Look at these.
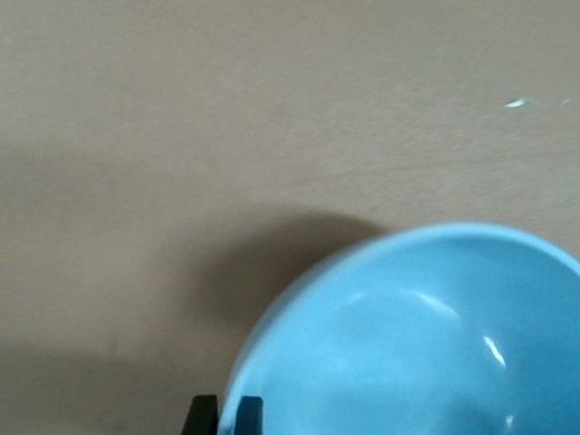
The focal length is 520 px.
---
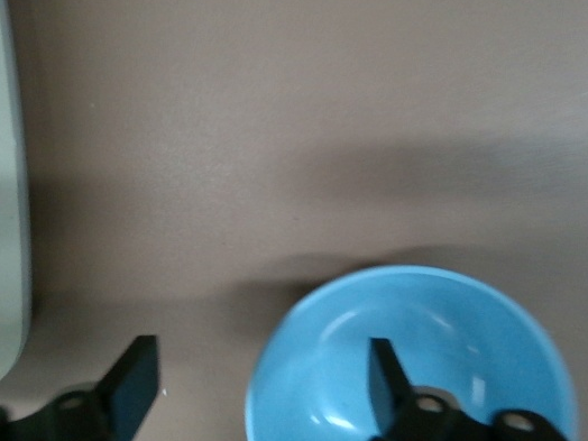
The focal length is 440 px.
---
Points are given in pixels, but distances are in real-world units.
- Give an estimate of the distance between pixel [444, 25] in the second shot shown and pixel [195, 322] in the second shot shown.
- ~202 mm
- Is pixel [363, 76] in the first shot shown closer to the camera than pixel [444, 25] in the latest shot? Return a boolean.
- true
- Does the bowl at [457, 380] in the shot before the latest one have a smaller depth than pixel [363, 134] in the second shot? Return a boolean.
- true
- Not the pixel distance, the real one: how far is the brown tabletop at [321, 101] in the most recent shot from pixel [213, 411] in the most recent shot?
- ~179 mm
